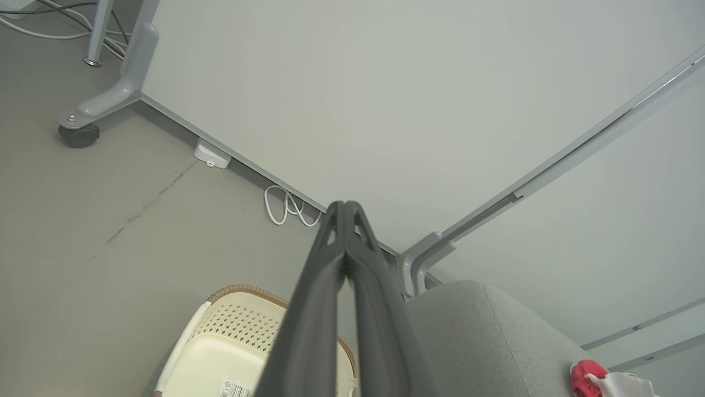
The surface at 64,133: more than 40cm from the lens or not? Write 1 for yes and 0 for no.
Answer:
1
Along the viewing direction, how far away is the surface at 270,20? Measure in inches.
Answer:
22.1in.
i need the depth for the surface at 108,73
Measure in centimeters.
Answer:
72.9cm.
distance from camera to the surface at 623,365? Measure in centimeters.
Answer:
117.3cm.
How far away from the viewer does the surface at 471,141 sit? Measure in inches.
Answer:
28.1in.
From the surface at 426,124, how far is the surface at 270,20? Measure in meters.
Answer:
0.431m.
